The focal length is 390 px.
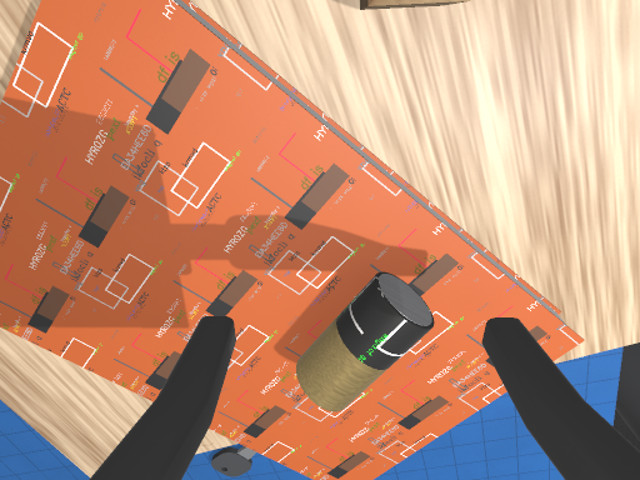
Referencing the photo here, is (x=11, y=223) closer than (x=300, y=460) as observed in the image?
Yes

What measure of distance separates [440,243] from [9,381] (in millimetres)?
228

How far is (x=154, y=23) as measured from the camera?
10.9cm

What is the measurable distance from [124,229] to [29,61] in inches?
2.22

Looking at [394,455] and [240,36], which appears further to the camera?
[394,455]

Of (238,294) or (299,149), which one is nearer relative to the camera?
(299,149)

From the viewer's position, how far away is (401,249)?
142 mm

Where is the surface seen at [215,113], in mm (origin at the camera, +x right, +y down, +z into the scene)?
(-32, -39, 120)

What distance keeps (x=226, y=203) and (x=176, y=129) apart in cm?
2.8

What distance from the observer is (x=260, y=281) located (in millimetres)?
150

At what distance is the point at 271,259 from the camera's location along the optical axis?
14.5 cm

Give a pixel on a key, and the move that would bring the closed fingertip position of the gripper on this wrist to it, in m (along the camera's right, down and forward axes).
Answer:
[233,460], offset (-0.062, 0.103, 0.117)

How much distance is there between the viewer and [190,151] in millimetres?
126

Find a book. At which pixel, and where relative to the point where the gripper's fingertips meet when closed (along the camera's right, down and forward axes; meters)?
(235, 225), offset (-0.041, -0.032, 0.025)

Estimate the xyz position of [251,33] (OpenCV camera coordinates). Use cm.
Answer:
(-2.2, -6.7, 12.7)

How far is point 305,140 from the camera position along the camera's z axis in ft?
0.405

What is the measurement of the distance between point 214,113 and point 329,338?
85 millimetres

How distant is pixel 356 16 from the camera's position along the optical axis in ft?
0.407

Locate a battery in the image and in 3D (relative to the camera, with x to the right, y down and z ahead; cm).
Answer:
[363, 341], at (1.4, 3.4, 13.1)

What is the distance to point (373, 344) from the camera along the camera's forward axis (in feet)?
0.427
